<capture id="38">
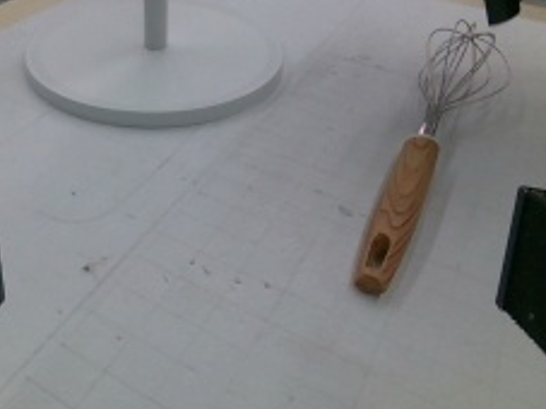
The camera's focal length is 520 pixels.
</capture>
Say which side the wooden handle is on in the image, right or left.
right
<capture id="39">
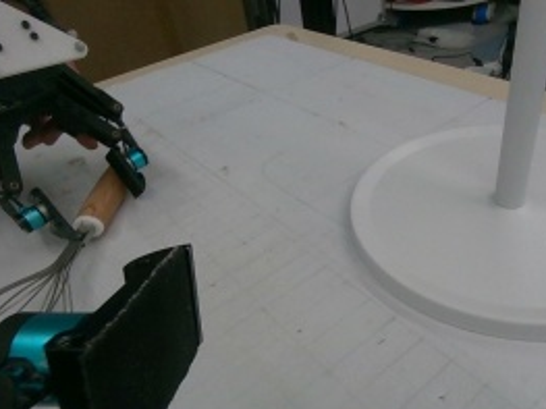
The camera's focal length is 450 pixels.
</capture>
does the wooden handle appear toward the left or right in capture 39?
left
